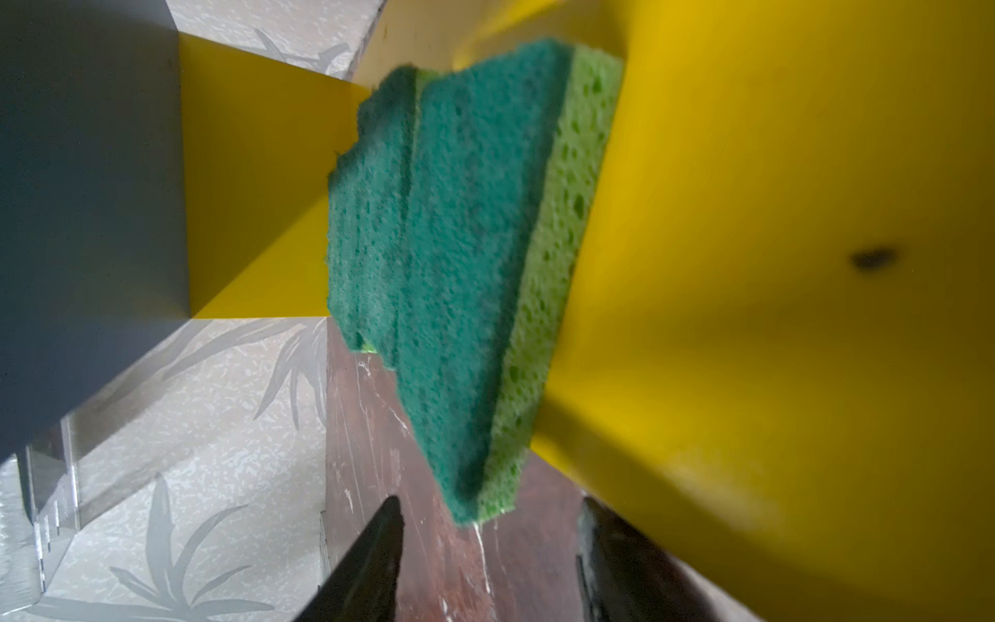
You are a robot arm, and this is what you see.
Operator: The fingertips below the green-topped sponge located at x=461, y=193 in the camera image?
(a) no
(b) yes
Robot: b
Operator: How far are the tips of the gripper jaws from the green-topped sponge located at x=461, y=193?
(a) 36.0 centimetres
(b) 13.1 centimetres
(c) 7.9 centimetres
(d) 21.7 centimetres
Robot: c
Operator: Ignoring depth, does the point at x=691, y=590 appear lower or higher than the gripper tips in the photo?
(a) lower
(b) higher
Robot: a
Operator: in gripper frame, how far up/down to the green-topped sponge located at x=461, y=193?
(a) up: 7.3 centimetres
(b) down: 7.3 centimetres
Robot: a
